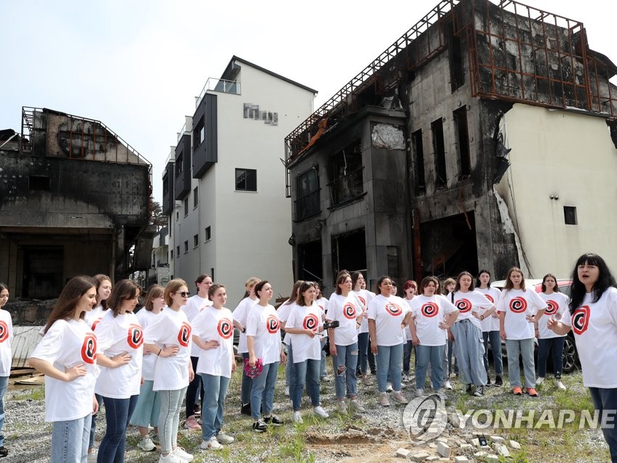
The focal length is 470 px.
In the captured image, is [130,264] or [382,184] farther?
[130,264]

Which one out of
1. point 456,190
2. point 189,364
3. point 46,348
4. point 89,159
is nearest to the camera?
point 46,348

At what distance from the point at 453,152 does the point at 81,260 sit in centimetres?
2222

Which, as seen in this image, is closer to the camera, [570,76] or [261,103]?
[570,76]

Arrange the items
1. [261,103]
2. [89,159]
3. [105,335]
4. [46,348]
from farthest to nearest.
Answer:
[261,103] → [89,159] → [105,335] → [46,348]

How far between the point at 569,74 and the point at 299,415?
14.7 m

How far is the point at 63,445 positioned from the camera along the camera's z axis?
10.7 feet

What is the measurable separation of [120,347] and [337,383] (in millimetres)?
3586

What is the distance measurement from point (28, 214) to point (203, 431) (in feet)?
61.5

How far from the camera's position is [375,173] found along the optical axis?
15.9 meters

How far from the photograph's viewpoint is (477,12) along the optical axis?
14.3 metres

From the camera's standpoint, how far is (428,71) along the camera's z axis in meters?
15.8

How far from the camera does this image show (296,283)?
22.6 feet

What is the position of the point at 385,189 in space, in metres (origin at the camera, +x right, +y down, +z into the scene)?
(2.61, -1.43, 15.99)

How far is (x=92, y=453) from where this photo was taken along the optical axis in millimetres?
4951

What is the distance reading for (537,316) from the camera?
7.44 m

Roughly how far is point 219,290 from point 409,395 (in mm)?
3715

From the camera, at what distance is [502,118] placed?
13836mm

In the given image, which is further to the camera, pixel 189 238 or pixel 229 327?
pixel 189 238

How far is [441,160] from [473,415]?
35.0 ft

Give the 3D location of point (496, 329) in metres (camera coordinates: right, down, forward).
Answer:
(3.29, 1.72, 8.32)

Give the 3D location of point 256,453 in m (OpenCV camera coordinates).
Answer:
(-0.58, 2.45, 5.20)

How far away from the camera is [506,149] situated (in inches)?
534
